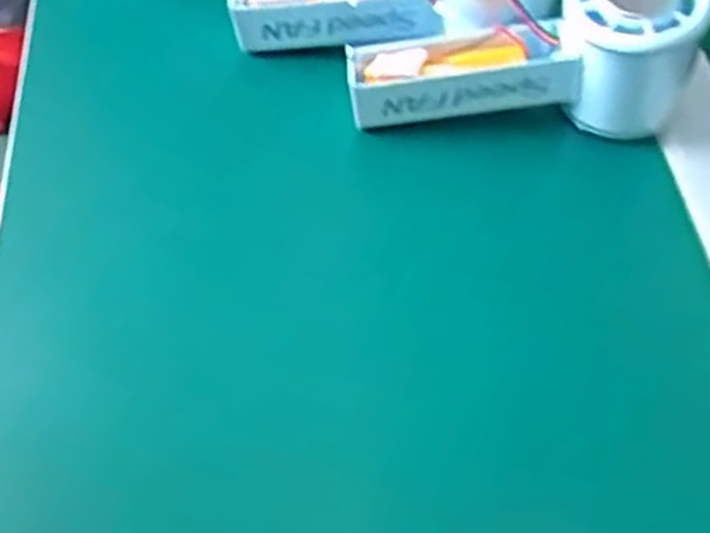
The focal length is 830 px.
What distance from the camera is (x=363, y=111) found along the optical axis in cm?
37.5

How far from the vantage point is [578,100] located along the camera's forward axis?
37.0cm

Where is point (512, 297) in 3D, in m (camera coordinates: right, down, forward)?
(0.093, 0.018, 0.491)

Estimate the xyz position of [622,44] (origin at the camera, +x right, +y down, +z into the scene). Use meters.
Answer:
(0.109, -0.091, 0.340)

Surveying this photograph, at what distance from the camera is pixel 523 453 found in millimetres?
565

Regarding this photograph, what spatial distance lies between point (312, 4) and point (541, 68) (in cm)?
10.9

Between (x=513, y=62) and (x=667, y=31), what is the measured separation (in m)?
0.062

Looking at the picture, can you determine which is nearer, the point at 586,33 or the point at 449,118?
the point at 586,33

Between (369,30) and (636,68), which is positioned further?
(369,30)

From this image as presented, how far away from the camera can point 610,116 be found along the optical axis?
1.223 feet

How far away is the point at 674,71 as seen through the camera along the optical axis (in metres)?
0.354

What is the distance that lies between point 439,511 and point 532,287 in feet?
0.741

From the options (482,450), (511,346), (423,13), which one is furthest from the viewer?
(482,450)

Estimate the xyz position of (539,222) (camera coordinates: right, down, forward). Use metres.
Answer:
(0.098, -0.023, 0.442)

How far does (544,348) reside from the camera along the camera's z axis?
0.503 m

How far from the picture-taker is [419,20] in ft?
1.248

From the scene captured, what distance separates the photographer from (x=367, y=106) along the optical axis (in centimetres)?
37.0

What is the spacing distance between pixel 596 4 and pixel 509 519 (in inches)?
14.87

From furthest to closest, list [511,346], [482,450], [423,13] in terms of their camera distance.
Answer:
[482,450]
[511,346]
[423,13]

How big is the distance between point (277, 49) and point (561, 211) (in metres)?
0.166

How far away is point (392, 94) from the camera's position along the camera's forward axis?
36.2 cm

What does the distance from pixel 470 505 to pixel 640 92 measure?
14.07 inches
